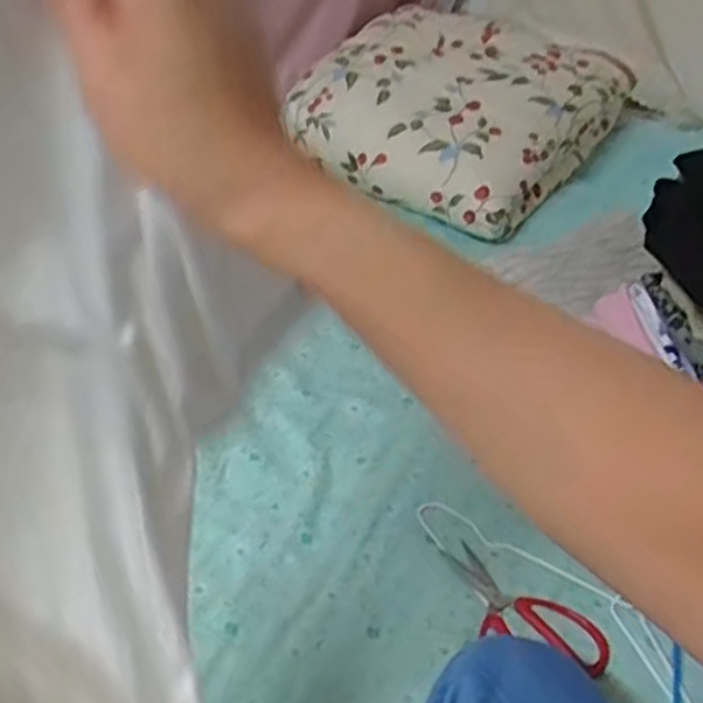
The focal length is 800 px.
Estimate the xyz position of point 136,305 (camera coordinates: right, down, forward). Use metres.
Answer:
(-0.093, -0.020, 0.343)

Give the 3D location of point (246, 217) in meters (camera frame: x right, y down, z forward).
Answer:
(-0.036, -0.046, 0.274)

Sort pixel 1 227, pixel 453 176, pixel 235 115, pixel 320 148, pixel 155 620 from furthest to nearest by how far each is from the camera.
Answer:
pixel 320 148 → pixel 453 176 → pixel 155 620 → pixel 1 227 → pixel 235 115

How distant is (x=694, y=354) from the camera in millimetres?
769

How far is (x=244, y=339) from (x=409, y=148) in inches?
36.14

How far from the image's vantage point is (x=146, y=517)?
38.3 cm

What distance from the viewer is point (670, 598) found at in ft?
0.890

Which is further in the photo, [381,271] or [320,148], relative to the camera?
[320,148]

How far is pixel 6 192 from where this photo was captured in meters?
0.310

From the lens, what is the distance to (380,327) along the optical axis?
284 millimetres

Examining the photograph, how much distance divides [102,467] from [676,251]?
0.553 meters

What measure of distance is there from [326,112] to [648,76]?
78.6 cm

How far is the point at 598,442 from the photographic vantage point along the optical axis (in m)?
0.268

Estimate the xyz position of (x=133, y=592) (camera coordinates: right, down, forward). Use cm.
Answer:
(-10.9, 12.0, 39.9)

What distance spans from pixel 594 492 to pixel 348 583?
491mm

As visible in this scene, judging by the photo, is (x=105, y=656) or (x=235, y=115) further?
(x=105, y=656)

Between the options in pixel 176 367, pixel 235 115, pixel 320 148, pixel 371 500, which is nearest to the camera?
pixel 235 115

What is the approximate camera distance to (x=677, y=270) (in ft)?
2.412

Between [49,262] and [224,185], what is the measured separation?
10.0 centimetres

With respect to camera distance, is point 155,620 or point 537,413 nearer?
point 537,413

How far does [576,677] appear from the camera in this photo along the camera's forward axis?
1.803 feet

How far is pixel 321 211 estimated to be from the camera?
0.269 m

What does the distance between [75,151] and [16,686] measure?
0.286 m
